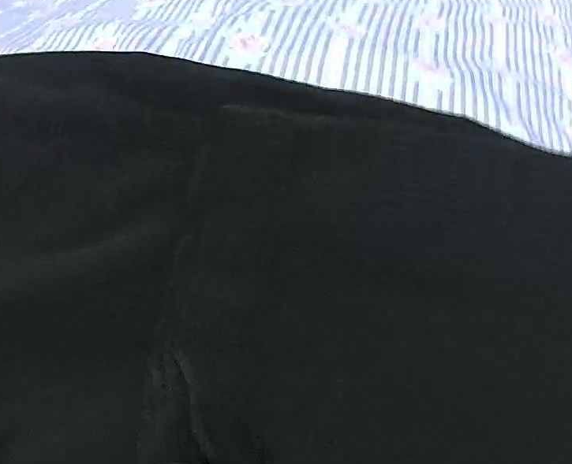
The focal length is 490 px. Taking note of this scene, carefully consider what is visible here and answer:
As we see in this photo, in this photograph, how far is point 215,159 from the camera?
7.05 inches

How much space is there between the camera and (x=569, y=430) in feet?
0.389

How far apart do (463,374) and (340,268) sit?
4.9cm

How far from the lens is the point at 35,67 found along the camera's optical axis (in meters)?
0.220

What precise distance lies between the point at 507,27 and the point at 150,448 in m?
0.349

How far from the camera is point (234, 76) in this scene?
0.686 ft

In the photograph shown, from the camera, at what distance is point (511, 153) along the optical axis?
0.186 m

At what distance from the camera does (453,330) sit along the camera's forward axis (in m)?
0.137

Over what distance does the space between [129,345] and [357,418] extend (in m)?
0.069

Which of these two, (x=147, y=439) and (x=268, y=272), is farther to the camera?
(x=268, y=272)

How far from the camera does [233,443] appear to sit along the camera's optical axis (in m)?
0.115

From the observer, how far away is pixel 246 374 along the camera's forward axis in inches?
5.01

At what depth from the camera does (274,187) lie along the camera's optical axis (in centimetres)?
17.0

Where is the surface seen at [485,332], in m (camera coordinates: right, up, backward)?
(0.061, -0.027, -0.136)

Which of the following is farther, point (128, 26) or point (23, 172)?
point (128, 26)

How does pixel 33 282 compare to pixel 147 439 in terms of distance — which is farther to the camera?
pixel 33 282

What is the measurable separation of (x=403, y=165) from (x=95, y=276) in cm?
11.4

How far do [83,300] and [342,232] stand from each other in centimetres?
8.5

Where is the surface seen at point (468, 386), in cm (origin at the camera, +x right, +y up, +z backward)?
(5.2, -4.1, -12.6)

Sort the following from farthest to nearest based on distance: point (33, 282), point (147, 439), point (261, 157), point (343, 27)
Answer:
point (343, 27)
point (261, 157)
point (33, 282)
point (147, 439)

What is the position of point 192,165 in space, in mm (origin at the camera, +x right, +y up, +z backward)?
(-34, 25, -178)

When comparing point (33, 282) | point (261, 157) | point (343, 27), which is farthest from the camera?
point (343, 27)

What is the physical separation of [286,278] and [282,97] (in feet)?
0.294
